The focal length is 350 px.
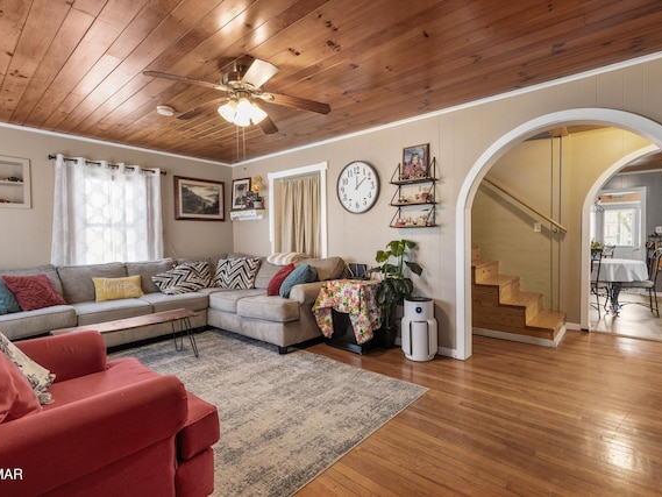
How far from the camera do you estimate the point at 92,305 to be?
3.86 meters

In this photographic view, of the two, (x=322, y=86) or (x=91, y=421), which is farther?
(x=322, y=86)

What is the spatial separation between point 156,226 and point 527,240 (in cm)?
508

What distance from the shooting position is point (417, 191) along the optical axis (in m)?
3.68

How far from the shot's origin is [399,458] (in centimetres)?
189

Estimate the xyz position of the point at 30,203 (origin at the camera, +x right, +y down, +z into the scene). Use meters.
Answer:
(-3.38, -0.51, 4.08)

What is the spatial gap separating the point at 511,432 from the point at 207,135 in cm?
418

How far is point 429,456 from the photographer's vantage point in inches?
74.3

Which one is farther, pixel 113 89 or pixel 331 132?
pixel 331 132

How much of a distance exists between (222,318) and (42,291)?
177 centimetres

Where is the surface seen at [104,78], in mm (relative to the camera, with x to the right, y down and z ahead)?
(-1720, -1291, 2725)

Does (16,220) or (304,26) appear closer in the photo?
(304,26)

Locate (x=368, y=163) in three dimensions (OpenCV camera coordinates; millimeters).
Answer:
(438, -989, 4065)

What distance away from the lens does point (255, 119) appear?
2578 mm

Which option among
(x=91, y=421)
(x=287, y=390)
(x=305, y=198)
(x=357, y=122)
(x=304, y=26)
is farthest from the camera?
(x=305, y=198)

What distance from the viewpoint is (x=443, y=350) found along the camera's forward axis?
11.4 feet

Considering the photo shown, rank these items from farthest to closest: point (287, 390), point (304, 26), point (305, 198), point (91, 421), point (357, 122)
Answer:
point (305, 198)
point (357, 122)
point (287, 390)
point (304, 26)
point (91, 421)

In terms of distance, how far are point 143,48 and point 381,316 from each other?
2.98 meters

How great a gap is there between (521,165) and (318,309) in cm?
333

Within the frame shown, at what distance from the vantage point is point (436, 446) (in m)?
1.98

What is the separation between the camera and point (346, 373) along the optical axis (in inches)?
121

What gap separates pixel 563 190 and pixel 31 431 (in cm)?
515

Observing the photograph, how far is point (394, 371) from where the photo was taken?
309 cm
